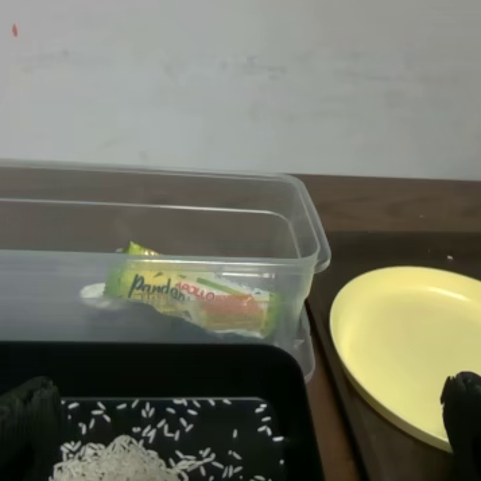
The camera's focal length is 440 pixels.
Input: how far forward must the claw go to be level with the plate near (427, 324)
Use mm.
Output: It's 225 millimeters.
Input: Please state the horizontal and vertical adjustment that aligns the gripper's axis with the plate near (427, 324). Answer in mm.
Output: Move the gripper 147 millimeters to the right and 146 millimeters down.
